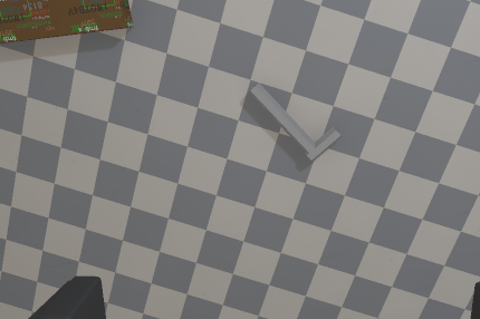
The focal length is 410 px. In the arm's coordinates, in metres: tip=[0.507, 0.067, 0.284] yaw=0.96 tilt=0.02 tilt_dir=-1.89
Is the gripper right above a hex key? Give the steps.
Hex key: at (293, 126)
Spot straight below the gripper: (289, 128)
Error right in the picture ≈ 0.002 m
Error up in the picture ≈ 0.002 m
Picture right, in the arm's axes = (cos(yaw), sin(yaw)) = (cos(0.96), sin(0.96)) = (0.574, 0.819)
Picture up, in the arm's axes = (-sin(yaw), cos(yaw)) = (-0.819, 0.574)
Move = error right × picture right + error up × picture up = 0.002 × (0.574, 0.819) + 0.002 × (-0.819, 0.574) = (0.000, 0.003) m
Target = tip + move = (0.507, 0.067) + (0.000, 0.003) = (0.507, 0.070) m
Length of the move = √(0.000² + 0.003²) = 0.003 m
Lined up (within 0.02 m)? 0.003 < 0.02, so yes
